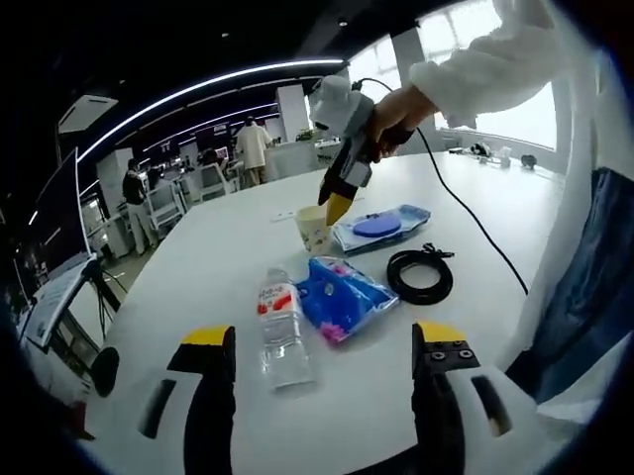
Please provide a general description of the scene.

A white table in an indoor workspace holds a clear plastic bottle, a paper cup, blue packages and a coiled black cable. A person on the right holds a handheld gripper with a yellow tip above the table. Other people and chairs are visible in the background, beneath a dark ceiling with strip lights.

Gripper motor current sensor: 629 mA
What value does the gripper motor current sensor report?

629 mA

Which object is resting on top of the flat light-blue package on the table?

A blue oval object

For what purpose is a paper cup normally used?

A paper cup is normally used for holding a beverage to drink.

What's the z-distance of pixel (469, 320) from the camera?

Around 20.1 cm

Which of the wipes pack at pixel (381, 228) and the blue tissue pack at pixel (341, 297) is at the front, depth-wise?

The blue tissue pack

Pixel (258, 255) is how far from the camera?

Around 43.1 cm

